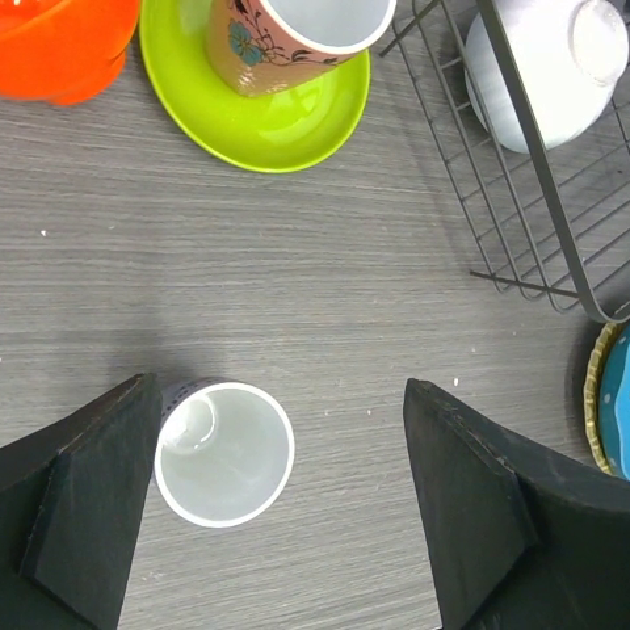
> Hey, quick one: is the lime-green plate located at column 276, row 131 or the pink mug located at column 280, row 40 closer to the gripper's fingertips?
pink mug
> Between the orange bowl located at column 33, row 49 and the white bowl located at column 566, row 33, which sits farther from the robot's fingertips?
white bowl
